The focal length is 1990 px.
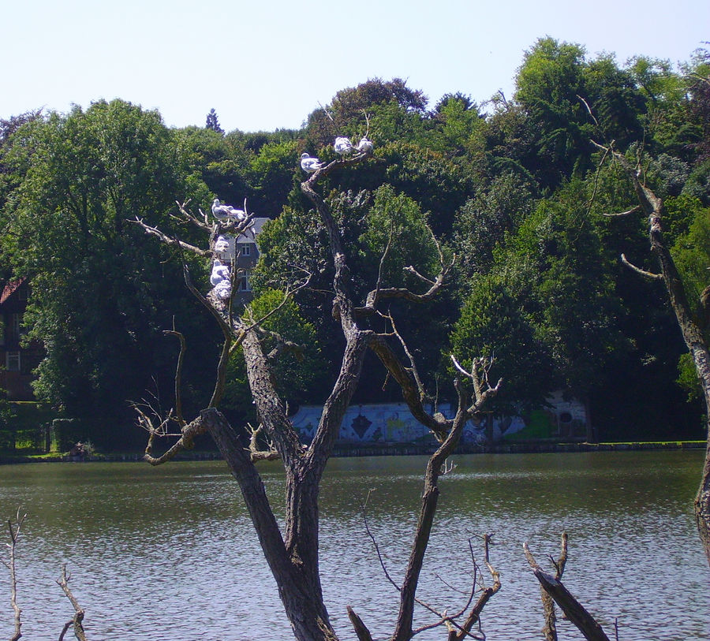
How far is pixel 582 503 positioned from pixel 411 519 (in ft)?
25.1

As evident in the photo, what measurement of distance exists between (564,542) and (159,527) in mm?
45147

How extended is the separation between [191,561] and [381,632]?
609 inches

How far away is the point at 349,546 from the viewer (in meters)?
49.5

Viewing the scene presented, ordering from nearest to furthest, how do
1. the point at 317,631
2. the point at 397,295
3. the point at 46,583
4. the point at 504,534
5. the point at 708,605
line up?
the point at 317,631 → the point at 397,295 → the point at 708,605 → the point at 46,583 → the point at 504,534

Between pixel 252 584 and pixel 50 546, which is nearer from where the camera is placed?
pixel 252 584

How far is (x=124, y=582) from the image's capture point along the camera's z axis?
138ft

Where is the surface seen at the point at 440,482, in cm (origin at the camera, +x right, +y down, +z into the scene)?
(323, 611, 7506)

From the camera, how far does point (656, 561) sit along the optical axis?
141 ft

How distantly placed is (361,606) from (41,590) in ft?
25.2

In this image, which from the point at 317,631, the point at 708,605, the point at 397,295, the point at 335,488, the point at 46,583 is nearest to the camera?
the point at 317,631

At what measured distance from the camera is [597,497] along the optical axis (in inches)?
2532

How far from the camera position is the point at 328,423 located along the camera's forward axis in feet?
44.2

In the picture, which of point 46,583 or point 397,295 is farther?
point 46,583

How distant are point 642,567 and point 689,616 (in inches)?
335

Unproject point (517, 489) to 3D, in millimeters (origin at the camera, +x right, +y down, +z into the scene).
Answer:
(5703, 5910, 69562)

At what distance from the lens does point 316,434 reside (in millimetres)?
13742

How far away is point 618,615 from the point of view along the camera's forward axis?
34250mm

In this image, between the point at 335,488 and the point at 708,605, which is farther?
the point at 335,488

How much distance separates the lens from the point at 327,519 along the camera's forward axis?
5809 cm

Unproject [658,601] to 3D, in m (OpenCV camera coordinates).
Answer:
(5.48, 5.07, 35.91)

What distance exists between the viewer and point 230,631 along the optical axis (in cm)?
3347

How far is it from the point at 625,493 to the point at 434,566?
2282cm
